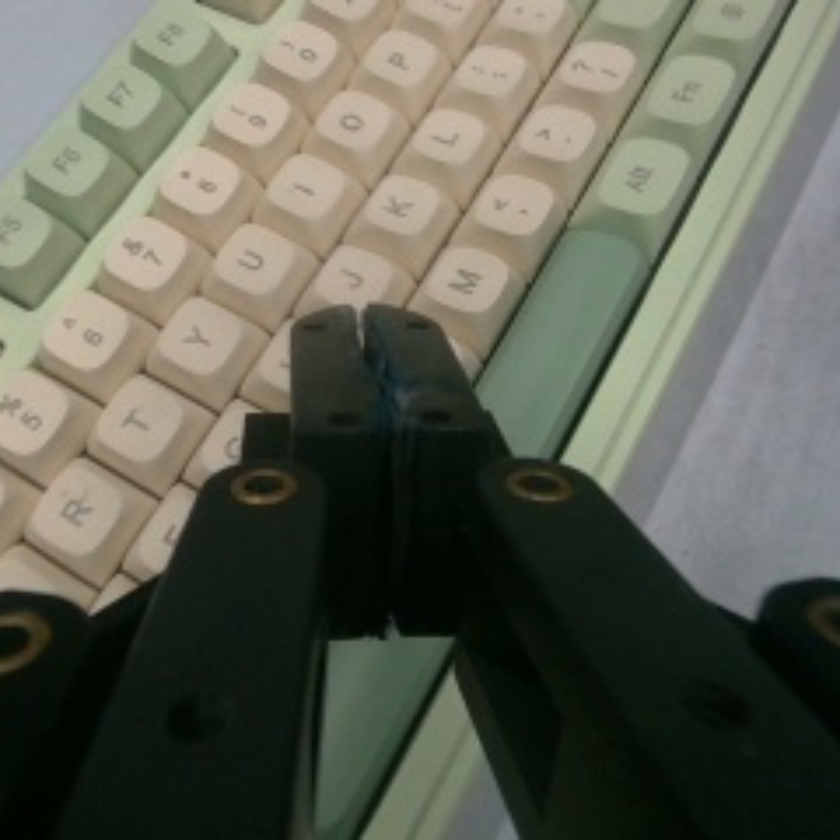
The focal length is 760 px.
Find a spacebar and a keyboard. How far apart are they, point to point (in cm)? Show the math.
Spacebar: pixel (537, 379), depth ≈ 13.4 cm
Keyboard: pixel (491, 166), depth ≈ 15.5 cm
Offset in the image plane ≈ 4.5 cm
Depth offset = 15.5 - 13.4 = 2.1 cm
Distance = √(offset in the image plane² + depth offset²) = √(4.5² + 2.1²) = 5.0 cm
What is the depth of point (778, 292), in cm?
16.1
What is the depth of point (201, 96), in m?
0.167
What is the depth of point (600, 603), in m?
0.062
